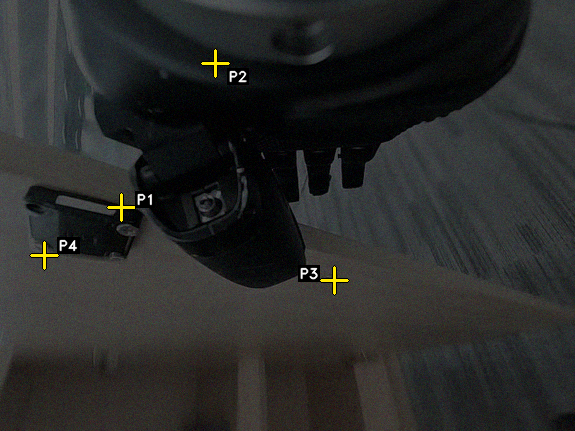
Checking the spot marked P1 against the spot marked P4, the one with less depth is the spot marked P1.
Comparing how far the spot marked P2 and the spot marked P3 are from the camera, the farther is the spot marked P3.
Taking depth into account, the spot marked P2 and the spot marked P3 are 4.6 inches apart.
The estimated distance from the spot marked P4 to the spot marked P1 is 2.0 inches.
